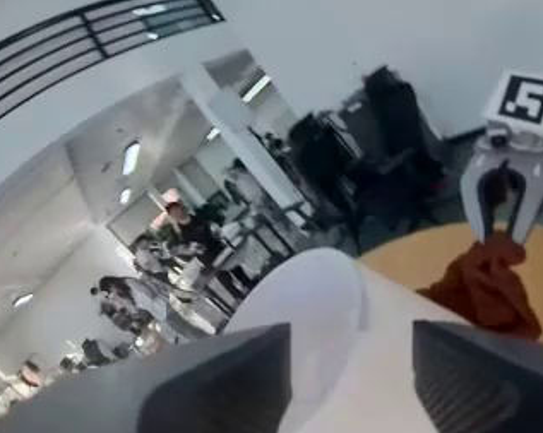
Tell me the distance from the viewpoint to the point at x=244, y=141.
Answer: 8.5 feet
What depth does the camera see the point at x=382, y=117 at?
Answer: 4.9 feet
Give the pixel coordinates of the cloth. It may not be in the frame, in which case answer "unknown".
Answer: x=487, y=284
